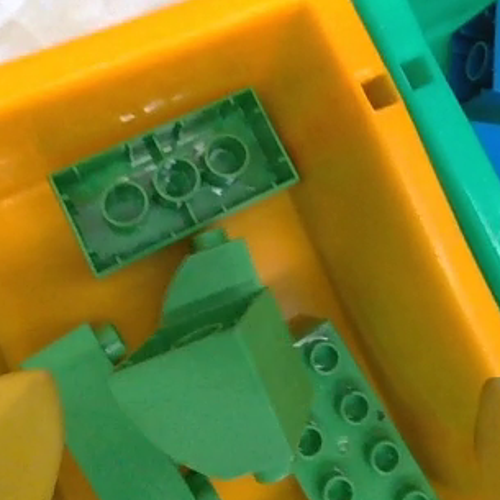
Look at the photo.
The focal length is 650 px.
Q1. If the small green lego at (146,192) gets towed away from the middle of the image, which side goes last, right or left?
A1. right

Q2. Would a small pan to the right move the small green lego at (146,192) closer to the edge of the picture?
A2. yes

